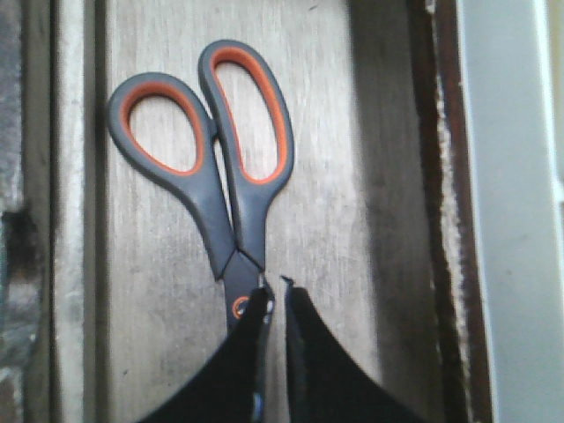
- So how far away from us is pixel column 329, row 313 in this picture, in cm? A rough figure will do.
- About 20 cm from the camera.
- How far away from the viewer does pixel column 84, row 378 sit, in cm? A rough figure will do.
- Close to 14 cm.
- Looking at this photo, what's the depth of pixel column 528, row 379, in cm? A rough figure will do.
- It's roughly 12 cm from the lens.
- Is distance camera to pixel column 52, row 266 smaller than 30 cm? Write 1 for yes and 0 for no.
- 1
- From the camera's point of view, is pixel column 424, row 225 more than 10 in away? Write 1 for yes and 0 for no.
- 0
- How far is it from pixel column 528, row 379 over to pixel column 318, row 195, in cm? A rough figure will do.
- approx 12 cm
